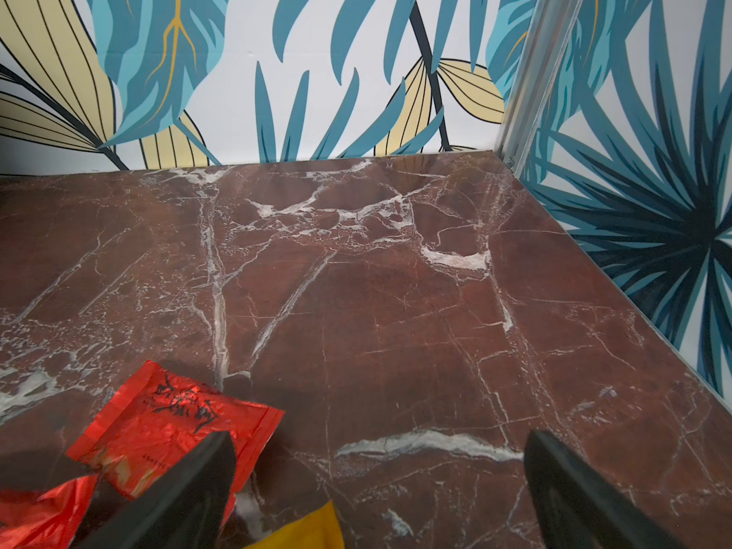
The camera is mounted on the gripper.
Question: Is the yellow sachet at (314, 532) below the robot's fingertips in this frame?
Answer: Yes

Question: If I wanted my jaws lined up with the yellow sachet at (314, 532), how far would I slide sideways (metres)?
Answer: Left: 0.028 metres

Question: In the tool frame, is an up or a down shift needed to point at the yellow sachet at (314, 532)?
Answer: Down

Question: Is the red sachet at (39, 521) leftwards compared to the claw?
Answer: Yes

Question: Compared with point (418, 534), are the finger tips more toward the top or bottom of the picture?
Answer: Top

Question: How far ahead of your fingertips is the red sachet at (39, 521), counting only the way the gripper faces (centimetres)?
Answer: Around 0.6 centimetres

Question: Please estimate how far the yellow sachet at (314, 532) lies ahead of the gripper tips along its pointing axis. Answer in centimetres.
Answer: Around 1.0 centimetres

